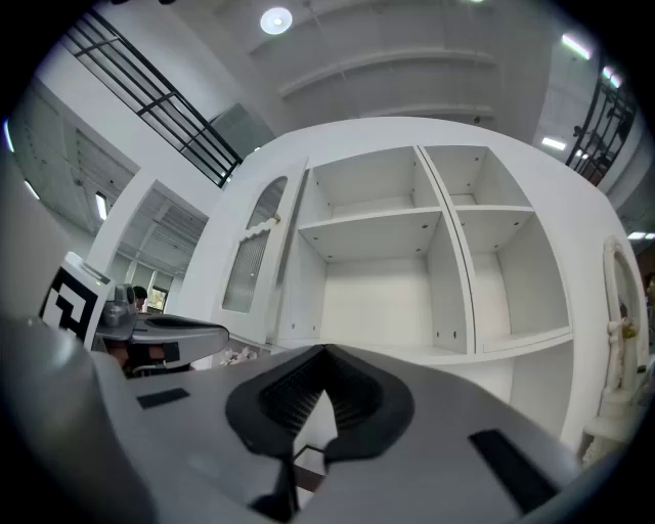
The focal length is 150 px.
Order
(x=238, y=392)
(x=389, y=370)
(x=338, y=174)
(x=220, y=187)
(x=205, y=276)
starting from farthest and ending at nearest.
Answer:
(x=220, y=187)
(x=205, y=276)
(x=338, y=174)
(x=389, y=370)
(x=238, y=392)

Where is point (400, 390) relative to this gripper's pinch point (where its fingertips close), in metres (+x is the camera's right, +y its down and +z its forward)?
(0.037, -0.002, -0.057)

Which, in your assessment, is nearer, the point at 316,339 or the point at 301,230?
the point at 301,230

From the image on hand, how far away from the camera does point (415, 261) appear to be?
0.512m

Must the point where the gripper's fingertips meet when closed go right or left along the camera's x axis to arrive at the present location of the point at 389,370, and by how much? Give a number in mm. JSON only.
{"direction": "right", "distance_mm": 38}

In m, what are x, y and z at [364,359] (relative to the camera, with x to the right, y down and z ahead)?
(0.022, 0.056, 0.082)

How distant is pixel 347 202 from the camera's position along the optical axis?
71.4 cm

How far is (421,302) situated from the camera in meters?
0.453

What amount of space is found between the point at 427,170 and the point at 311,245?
429 millimetres

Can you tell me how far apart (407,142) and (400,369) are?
123.0 cm

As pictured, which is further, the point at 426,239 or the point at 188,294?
the point at 188,294

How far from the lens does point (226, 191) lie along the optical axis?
1662 mm

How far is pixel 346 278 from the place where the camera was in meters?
0.585

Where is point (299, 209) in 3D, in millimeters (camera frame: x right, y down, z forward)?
(-93, -179, 472)

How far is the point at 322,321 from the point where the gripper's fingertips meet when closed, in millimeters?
471

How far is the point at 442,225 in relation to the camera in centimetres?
31.1

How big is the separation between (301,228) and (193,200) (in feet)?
6.223

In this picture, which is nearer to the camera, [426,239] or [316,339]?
[426,239]

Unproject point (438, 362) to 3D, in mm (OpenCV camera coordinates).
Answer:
(188, 166, 204)

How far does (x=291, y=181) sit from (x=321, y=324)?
53.0 centimetres

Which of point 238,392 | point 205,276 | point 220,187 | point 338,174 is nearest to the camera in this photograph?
point 238,392

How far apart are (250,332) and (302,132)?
7.287ft

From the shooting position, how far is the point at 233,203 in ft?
4.452

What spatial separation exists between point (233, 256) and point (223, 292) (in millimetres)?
135

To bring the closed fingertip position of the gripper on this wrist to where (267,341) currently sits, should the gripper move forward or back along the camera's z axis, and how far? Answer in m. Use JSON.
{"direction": "forward", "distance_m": 0.219}

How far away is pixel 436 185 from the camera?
330mm

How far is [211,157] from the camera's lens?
171.0cm
